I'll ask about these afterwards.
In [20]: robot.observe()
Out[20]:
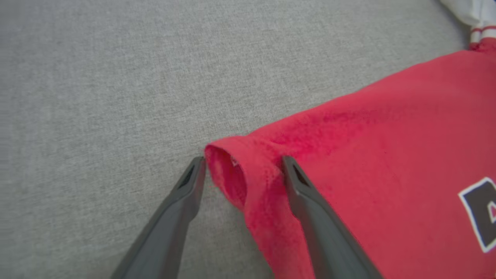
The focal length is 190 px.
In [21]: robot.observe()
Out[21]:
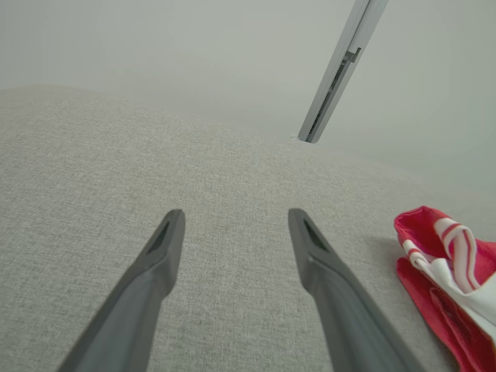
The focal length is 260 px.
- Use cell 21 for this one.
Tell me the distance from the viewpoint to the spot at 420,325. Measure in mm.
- About 190 millimeters.
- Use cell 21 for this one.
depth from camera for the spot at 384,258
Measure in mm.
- About 237 millimeters.
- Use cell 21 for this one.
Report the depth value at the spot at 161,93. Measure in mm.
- About 749 millimeters.
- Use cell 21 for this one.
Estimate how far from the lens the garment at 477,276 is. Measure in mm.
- About 201 millimeters.
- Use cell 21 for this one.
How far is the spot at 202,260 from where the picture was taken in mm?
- About 185 millimeters.
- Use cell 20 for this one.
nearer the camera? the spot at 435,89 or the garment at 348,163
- The garment at 348,163.
